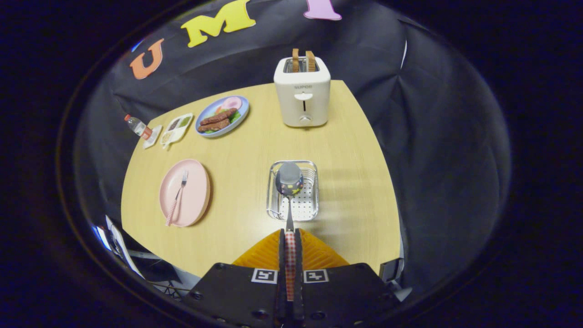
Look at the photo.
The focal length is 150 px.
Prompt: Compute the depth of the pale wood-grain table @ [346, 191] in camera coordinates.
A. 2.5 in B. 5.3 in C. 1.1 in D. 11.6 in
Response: D

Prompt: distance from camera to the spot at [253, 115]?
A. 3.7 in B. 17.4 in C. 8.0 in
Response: B

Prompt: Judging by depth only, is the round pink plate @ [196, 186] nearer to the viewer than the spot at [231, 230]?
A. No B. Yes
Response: A

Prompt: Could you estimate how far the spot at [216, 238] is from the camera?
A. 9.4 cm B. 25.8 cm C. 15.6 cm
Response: B

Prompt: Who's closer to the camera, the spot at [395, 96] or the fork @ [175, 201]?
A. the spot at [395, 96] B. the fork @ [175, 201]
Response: B

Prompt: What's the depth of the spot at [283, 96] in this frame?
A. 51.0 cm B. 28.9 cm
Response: B

